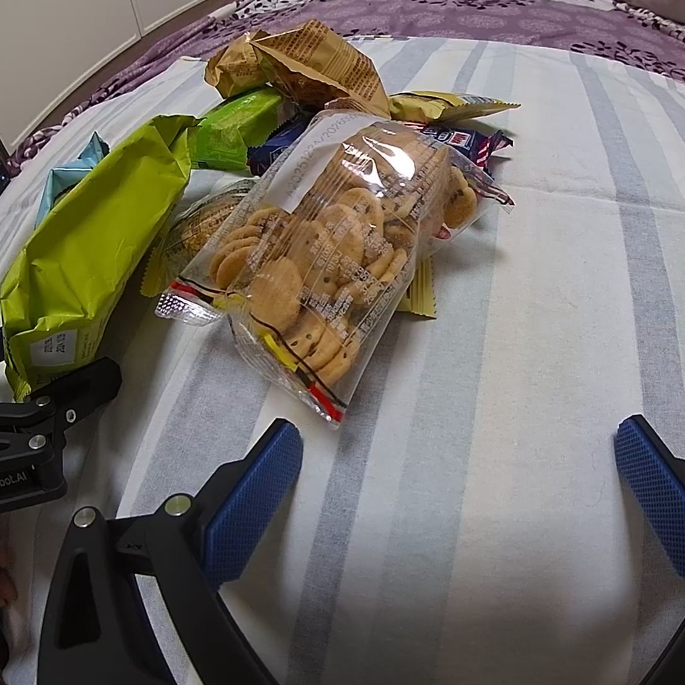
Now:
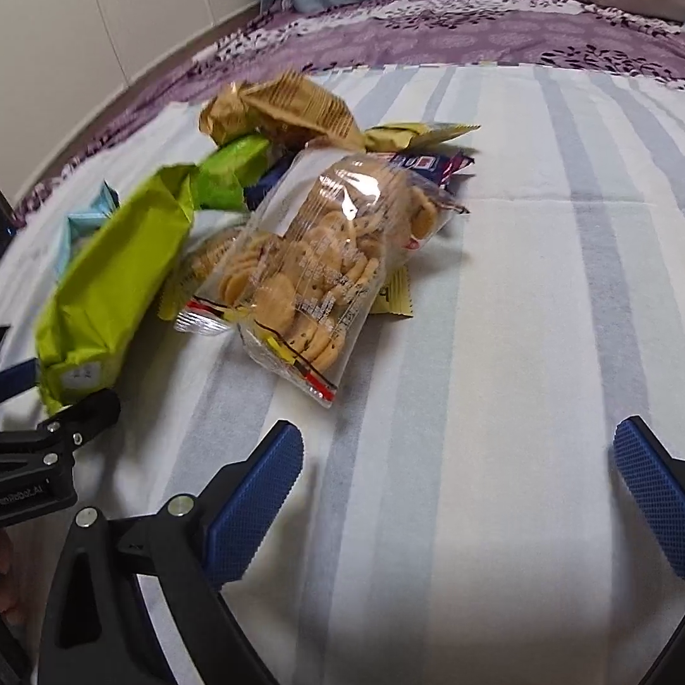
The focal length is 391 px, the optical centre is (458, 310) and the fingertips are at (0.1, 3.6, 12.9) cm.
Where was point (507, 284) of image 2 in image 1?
[546, 290]
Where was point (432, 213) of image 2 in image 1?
[471, 200]
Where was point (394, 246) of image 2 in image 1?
[424, 236]
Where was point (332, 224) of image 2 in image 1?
[355, 204]
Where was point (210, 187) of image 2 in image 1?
[210, 143]
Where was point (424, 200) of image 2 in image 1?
[463, 184]
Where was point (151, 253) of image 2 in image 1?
[141, 207]
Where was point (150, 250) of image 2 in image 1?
[141, 203]
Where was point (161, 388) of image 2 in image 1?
[147, 369]
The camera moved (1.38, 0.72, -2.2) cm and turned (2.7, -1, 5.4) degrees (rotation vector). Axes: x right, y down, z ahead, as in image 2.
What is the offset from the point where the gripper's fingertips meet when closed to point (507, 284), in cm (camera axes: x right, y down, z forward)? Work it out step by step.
Same point in image 1: (546, 290)
Lens distortion: small
With the camera's turn undone = (546, 290) rotated by (-2.7, 1, -5.4) degrees = (552, 300)
Disparity in x = 552 - 507 = 45 px
Pixels from centre = 552 - 458 = 94 px
Depth = (focal length · move right - pixels from centre · move ahead) / disparity = (391 · 1.38 - 94 · (-2.2)) / 45 = (539.58 - (-206.8)) / 45 = 746.38 / 45 = 16.6 cm
Right of the camera = (x - centre x) · depth / focal length = (507 - 458) · 16.6 / 391 = 2.1 cm
Down from the camera = (y - centre y) · depth / focal length = (284 - 310) · 16.6 / 391 = -1.1 cm
Offset = (right, down, depth) - fingertips = (2.1, -1.1, 16.6) - (0.1, 3.6, 12.9) = (2.0, -4.7, 3.7) cm
Would the fingertips close on that exact spot? no
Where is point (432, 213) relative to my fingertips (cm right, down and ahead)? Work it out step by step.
Same point in image 1: (471, 200)
Lens distortion: small
With the camera's turn undone = (471, 200) rotated by (-2.7, 1, -5.4) degrees = (468, 219)
Disparity in x = 468 - 432 = 36 px
Pixels from centre = 468 - 458 = 10 px
Depth = (focal length · move right - pixels from centre · move ahead) / disparity = (391 · 1.38 - 10 · (-2.2)) / 36 = (539.58 - (-22)) / 36 = 561.58 / 36 = 15.6 cm
Right of the camera = (x - centre x) · depth / focal length = (432 - 458) · 15.6 / 391 = -1.0 cm
Down from the camera = (y - centre y) · depth / focal length = (213 - 310) · 15.6 / 391 = -3.9 cm
Offset = (right, down, depth) - fingertips = (-1.0, -3.9, 15.6) - (0.1, 3.6, 12.9) = (-1.1, -7.5, 2.7) cm
Would the fingertips close on that exact spot? no
